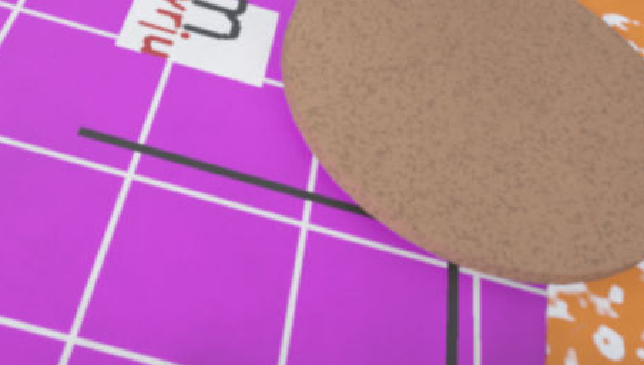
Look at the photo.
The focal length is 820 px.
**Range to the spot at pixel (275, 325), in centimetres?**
14.3 centimetres

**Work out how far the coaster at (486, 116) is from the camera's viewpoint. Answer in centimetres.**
18.2 centimetres

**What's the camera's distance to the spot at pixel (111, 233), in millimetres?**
144 millimetres

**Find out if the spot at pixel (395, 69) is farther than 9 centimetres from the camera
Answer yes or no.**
Yes

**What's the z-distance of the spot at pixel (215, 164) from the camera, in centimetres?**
15.9 centimetres

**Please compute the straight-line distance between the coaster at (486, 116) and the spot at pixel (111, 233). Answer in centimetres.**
8.6 centimetres

